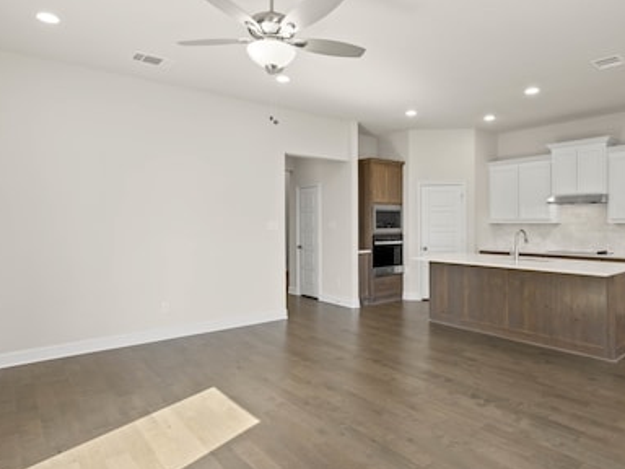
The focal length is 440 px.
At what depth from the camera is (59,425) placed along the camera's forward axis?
122 inches

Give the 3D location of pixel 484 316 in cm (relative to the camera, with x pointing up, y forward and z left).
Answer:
(-99, 525, -209)

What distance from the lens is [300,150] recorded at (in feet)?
20.7

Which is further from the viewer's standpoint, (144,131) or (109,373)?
(144,131)

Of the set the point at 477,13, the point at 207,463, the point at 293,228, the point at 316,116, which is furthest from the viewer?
the point at 293,228

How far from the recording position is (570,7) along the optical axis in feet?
10.4

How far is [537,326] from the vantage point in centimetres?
472

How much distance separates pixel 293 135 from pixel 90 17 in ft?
10.3

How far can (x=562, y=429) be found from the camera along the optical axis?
2.87 meters

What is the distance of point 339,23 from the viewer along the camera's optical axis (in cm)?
349

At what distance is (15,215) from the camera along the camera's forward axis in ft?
14.1

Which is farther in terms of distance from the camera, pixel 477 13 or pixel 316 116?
pixel 316 116

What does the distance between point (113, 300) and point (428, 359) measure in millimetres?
3405

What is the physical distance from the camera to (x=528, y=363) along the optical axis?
415 centimetres

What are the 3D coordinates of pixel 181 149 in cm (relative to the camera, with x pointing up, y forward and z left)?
(103, 526, 156)

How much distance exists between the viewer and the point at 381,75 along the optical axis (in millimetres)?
4756

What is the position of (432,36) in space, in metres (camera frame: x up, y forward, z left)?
(1.73, 3.74, -1.05)

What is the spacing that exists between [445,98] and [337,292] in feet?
11.2

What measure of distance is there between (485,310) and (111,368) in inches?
163

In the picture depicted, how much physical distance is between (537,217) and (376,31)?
480 centimetres

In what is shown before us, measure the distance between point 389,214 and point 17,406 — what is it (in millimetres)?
5734

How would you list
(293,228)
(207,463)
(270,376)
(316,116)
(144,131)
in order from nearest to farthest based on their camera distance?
(207,463) < (270,376) < (144,131) < (316,116) < (293,228)

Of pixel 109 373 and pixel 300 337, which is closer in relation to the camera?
pixel 109 373
